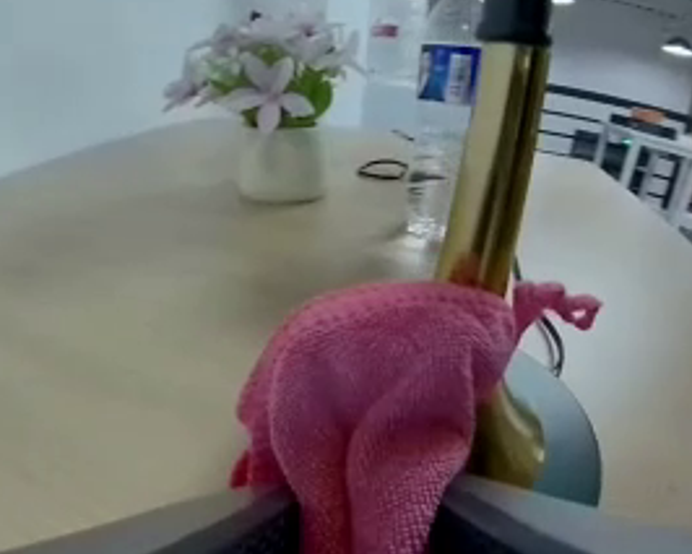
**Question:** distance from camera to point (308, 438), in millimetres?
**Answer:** 95 millimetres

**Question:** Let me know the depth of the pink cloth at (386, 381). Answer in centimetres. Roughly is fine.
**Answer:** 10 centimetres

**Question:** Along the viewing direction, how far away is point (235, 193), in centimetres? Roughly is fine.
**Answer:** 44 centimetres

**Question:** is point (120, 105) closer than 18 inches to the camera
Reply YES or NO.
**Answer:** NO

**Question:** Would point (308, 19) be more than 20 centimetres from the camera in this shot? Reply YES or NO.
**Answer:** YES

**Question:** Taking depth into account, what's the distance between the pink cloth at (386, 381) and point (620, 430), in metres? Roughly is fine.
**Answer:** 0.15 metres

